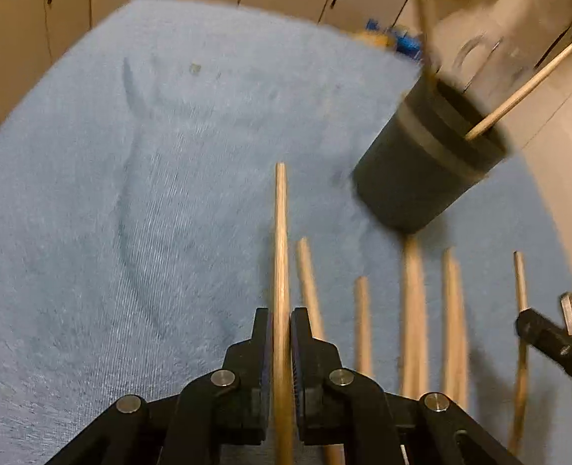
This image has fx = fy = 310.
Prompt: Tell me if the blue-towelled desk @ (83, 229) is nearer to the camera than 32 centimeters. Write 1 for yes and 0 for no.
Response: 1

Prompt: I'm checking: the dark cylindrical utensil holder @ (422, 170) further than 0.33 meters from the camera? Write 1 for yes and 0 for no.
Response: 0

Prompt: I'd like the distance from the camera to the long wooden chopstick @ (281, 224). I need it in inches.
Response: 5.8 inches

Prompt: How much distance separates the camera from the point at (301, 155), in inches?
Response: 9.1 inches

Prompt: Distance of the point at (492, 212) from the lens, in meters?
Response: 0.286 meters

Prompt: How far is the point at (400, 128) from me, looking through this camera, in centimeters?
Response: 17.2 centimeters

